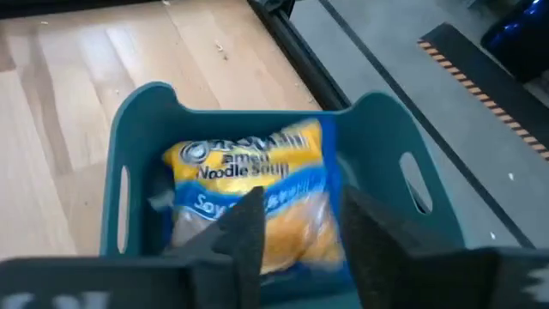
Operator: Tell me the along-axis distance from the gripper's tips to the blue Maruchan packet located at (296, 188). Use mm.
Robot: 91
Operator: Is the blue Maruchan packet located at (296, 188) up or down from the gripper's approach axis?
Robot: down
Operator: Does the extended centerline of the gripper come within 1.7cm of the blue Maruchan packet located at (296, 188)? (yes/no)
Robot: no
